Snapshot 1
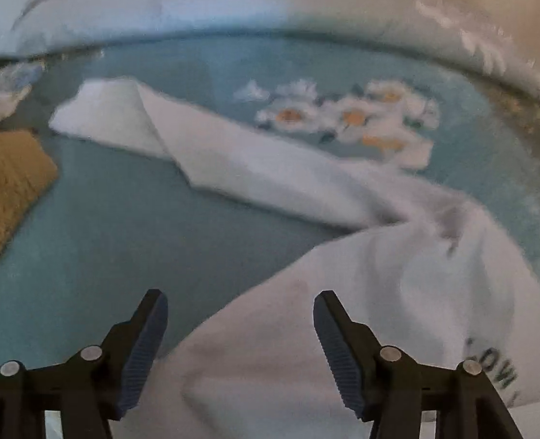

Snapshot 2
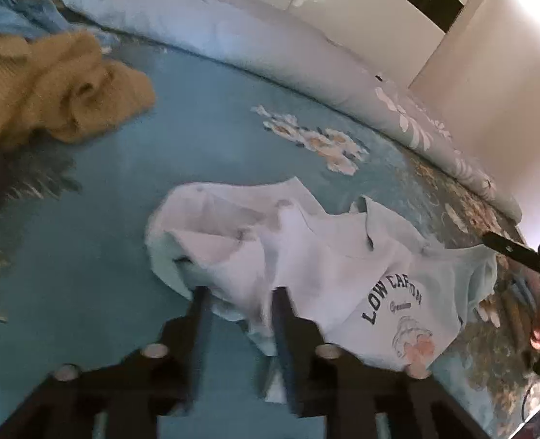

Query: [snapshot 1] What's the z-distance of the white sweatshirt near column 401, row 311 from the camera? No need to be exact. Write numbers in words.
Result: One hundred thirty-nine millimetres
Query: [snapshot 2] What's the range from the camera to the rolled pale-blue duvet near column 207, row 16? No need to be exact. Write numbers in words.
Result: Five hundred millimetres
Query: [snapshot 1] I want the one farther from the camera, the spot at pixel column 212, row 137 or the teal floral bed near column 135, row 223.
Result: The spot at pixel column 212, row 137
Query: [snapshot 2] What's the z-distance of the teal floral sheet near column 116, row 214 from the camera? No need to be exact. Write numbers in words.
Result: Two hundred two millimetres
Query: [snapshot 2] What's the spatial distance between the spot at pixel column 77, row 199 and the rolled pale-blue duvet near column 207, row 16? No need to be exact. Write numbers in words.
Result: Five hundred fifteen millimetres
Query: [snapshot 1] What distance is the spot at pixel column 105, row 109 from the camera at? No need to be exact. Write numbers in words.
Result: Two hundred eighteen millimetres
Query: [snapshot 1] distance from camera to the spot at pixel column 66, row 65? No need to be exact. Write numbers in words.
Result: Two hundred sixty-six millimetres
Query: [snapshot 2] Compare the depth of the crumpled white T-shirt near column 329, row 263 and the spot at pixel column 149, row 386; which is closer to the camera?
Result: The spot at pixel column 149, row 386
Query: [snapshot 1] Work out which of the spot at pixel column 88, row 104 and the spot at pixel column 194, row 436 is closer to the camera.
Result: The spot at pixel column 194, row 436
